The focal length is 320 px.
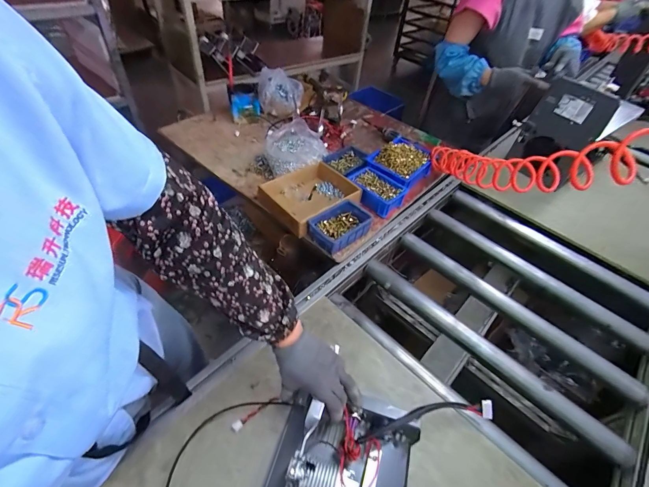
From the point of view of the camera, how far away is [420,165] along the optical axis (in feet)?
3.061

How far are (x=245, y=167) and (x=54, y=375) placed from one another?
838 millimetres

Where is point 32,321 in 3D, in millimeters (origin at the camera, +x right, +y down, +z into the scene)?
(-163, 43, 177)

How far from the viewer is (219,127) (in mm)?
1089

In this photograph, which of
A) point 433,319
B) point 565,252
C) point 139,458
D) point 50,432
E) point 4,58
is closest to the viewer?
point 4,58

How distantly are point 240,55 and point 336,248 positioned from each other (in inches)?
80.46

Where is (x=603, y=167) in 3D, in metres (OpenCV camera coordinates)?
(0.955, -0.261, 1.087)

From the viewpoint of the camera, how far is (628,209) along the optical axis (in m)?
0.976

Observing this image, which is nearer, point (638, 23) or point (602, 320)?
point (602, 320)

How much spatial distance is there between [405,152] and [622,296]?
691mm

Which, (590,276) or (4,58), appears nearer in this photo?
(4,58)

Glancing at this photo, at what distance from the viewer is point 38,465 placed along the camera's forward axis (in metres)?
0.191

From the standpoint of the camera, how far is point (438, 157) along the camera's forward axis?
94.5cm

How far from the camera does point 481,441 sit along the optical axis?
0.531 meters

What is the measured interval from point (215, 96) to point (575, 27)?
1.990 metres

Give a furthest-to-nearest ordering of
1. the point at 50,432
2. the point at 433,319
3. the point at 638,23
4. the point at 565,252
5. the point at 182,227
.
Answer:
1. the point at 638,23
2. the point at 565,252
3. the point at 433,319
4. the point at 182,227
5. the point at 50,432

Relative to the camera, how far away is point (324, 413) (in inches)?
18.34

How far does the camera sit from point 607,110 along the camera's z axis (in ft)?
2.934

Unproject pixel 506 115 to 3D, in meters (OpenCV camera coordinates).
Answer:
(0.684, -0.483, 1.196)

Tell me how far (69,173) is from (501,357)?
74.8 centimetres

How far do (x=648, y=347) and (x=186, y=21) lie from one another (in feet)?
8.065

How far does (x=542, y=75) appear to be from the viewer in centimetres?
106.8
